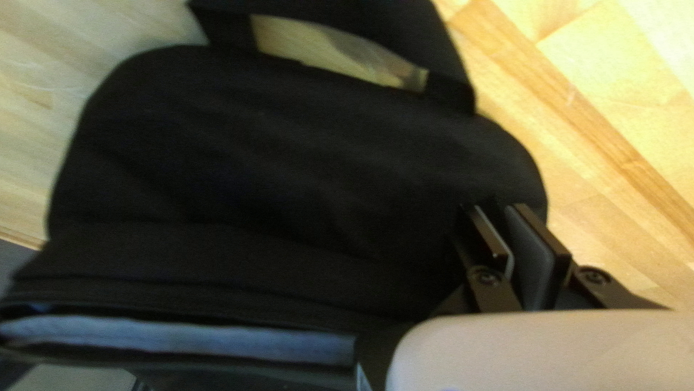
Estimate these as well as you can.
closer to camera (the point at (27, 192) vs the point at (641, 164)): The point at (641, 164)
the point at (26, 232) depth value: 18.9 inches
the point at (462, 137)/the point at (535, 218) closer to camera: The point at (535, 218)
